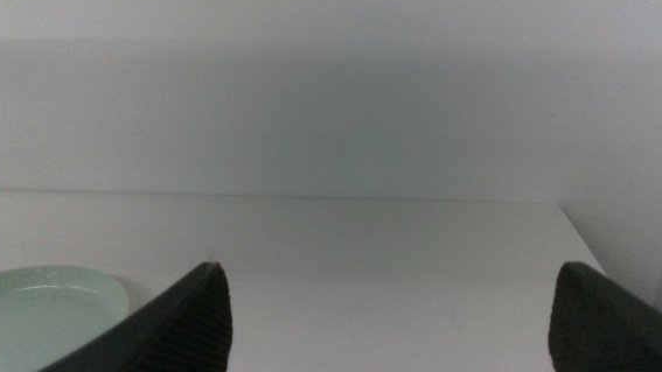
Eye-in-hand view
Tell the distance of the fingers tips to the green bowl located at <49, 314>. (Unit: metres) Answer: Close to 0.418 m.
